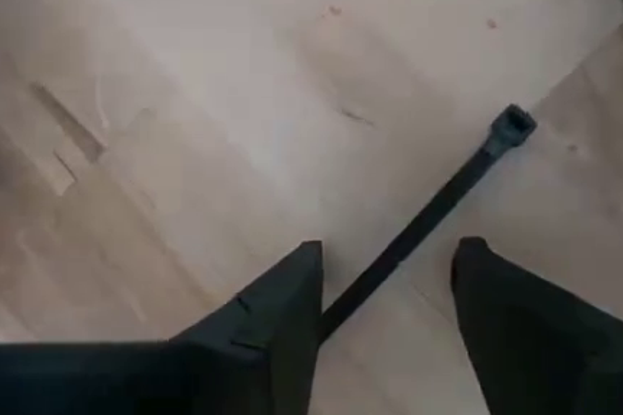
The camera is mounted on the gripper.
[request] Relative move from jaws to the black bar at (x=512, y=127)?
A: 2.4 centimetres to the left / 3.1 centimetres down / 0.4 centimetres back
B: 2.4 centimetres to the right / 3.1 centimetres down / 0.4 centimetres back
C: 2.4 centimetres to the right / 3.1 centimetres up / 0.4 centimetres back
D: 2.4 centimetres to the left / 3.1 centimetres up / 0.4 centimetres back
[reply] C: 2.4 centimetres to the right / 3.1 centimetres up / 0.4 centimetres back
